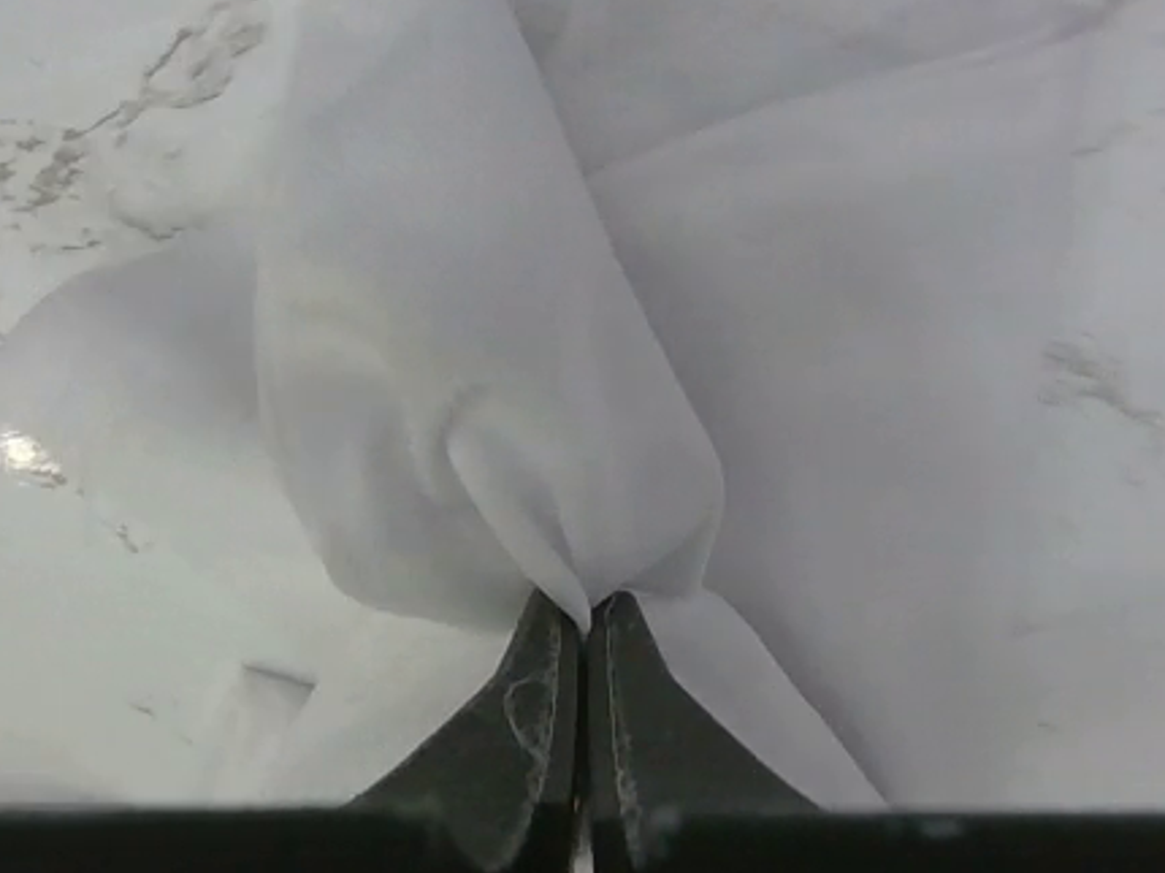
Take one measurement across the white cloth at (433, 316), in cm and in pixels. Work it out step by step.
Physical size ≈ 18.9 cm
Edges: (65, 288), (1037, 363)
Size in pixels = √((1037 − 65)² + (363 − 288)²) = 975 px
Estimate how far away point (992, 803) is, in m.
0.257
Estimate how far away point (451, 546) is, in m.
0.150
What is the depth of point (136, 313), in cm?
18.6
